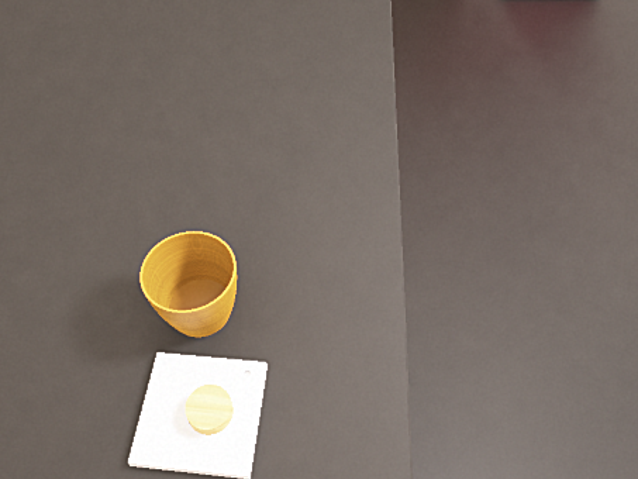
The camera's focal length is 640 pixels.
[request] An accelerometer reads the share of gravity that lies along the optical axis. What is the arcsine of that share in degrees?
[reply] 54
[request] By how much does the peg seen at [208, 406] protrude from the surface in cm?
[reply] 1.2
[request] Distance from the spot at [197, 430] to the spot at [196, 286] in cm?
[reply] 12.9
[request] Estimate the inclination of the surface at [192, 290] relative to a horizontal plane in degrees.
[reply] 1
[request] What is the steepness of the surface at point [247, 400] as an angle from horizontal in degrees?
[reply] 0
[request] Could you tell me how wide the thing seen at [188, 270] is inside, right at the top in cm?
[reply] 7.2
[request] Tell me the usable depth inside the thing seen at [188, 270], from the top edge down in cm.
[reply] 5.6
